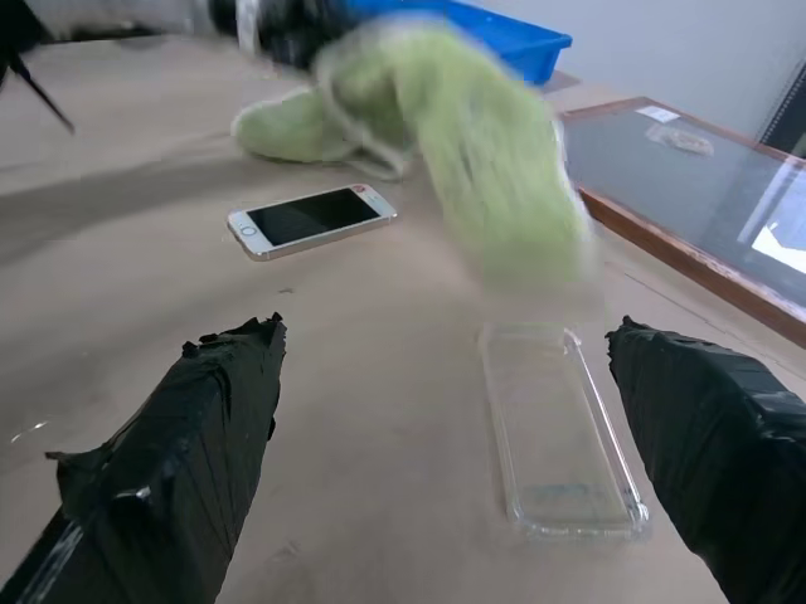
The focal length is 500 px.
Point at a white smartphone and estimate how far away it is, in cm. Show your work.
Pixel: (272, 232)
Opposite edges: (238, 239), (390, 204)
Apparent size = sqrt((390 - 238)^2 + (239 - 204)^2) = 156 px
Real size ≈ 11.3 cm
Depth = focal length * real size / apparent size = 500 * 11.3 / 156 = 36.2 cm
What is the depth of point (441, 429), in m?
0.225
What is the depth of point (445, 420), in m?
0.228
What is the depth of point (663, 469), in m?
0.082
